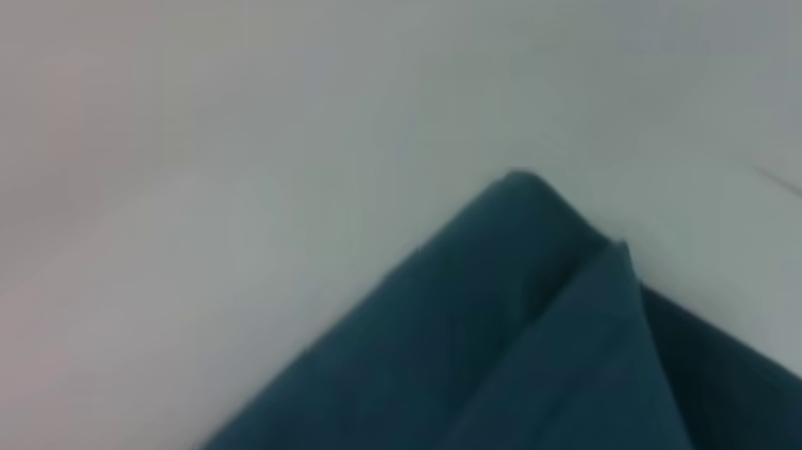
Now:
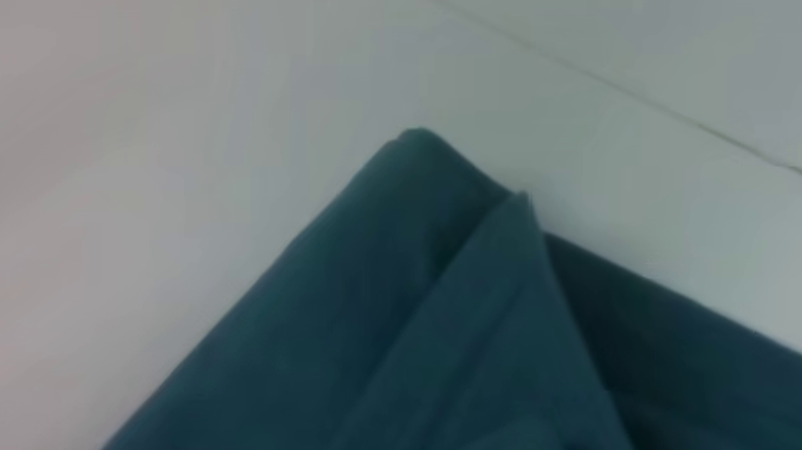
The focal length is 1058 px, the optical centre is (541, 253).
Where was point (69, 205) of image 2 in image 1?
[178, 214]
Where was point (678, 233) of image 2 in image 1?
[771, 296]
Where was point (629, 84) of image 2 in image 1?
[729, 142]
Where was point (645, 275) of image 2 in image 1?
[735, 335]
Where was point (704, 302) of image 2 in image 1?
[794, 367]
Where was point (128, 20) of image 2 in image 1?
[245, 37]
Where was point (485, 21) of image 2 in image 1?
[590, 67]
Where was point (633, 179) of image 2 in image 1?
[728, 237]
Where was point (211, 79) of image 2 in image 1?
[321, 102]
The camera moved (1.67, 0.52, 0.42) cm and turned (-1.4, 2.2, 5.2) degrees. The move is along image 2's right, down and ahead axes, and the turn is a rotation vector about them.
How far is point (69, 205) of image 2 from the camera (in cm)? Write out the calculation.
Match in image 1: (178, 214)
Lens distortion: small
With the camera's turn undone = (178, 214) rotated by (1.4, -2.2, -5.2) degrees = (128, 223)
Shift in x = 128 − 69 = 59 px
Pixels from centre = 128 − 541 = -413 px
Depth = (focal length × move right − pixels from centre × move ahead) / shift = (1058 × 1.67 − (-413) × 0.42) / 59 = (1766.86 − (-173.46)) / 59 = 1940.32 / 59 = 32.9 cm
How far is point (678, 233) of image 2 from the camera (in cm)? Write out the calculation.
Match in image 1: (771, 296)
Lens distortion: small
With the camera's turn undone = (771, 296) rotated by (1.4, -2.2, -5.2) degrees = (730, 251)
Shift in x = 730 − 678 = 52 px
Pixels from centre = 730 − 541 = 189 px
Depth = (focal length × move right − pixels from centre × move ahead) / shift = (1058 × 1.67 − 189 × 0.42) / 52 = (1766.86 − 79.38) / 52 = 1687.48 / 52 = 32.5 cm
